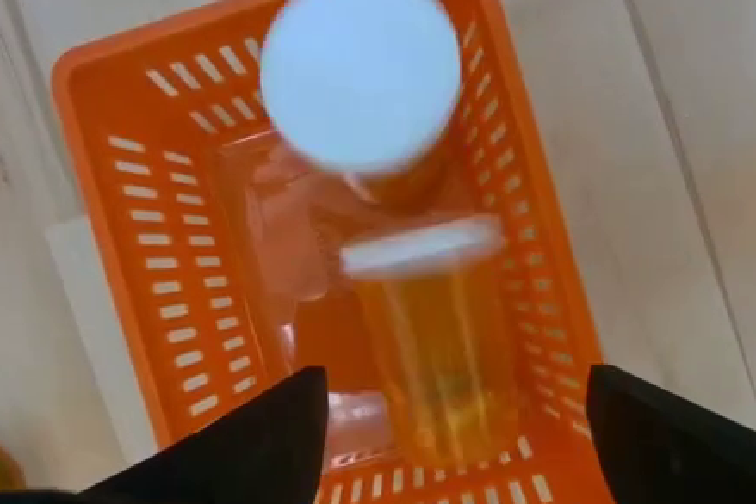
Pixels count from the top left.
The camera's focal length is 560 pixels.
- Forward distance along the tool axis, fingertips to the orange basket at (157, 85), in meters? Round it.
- Approximately 0.07 meters.
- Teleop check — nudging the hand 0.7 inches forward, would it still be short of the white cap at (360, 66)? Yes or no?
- Yes.
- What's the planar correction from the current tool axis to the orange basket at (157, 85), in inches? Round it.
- Shift 3 inches to the left and 2 inches up.
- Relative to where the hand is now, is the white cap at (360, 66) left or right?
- That's left.
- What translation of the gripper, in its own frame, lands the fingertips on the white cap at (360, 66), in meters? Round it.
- Using the gripper's own axes, the move from the fingertips to the white cap at (360, 66) is 0.02 meters to the left, 0.06 meters up and 0.04 meters forward.
